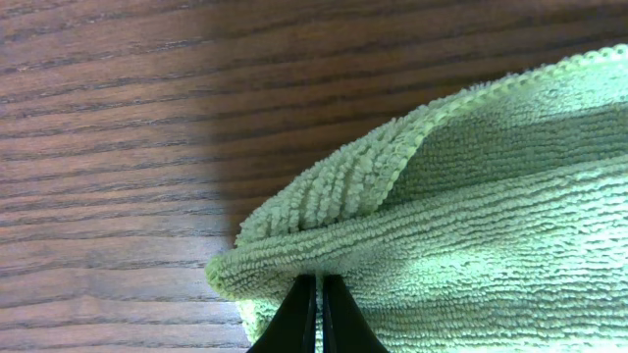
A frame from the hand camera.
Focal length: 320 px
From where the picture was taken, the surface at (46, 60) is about 3.1 in away.
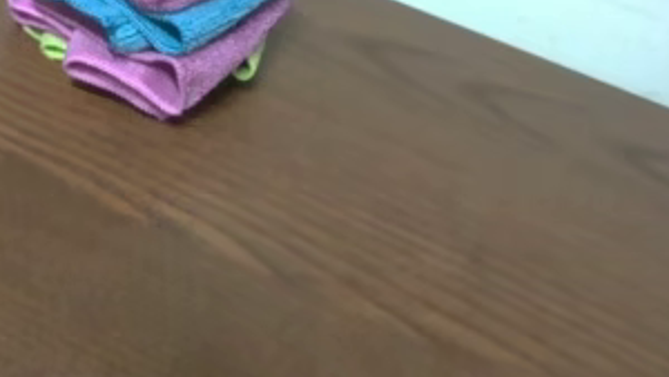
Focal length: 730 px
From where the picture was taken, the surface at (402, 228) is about 15.5 in away.
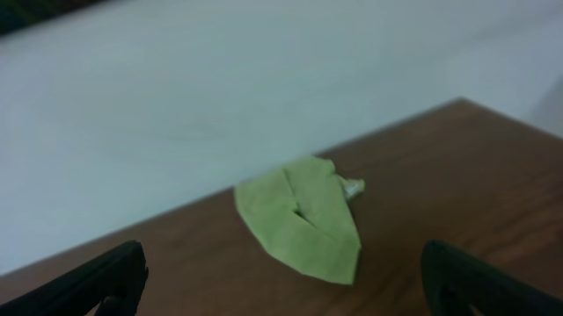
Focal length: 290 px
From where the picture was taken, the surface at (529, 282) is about 12.4 in away.
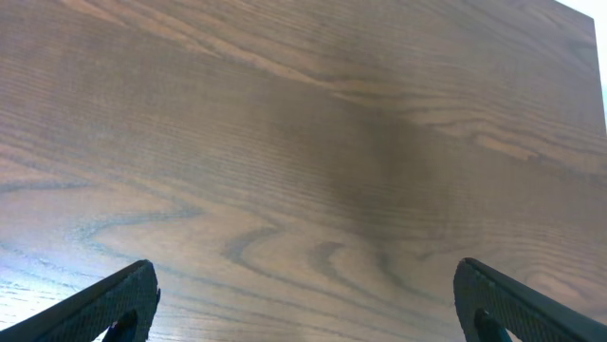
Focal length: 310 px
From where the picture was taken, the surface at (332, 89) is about 15.5 in away.
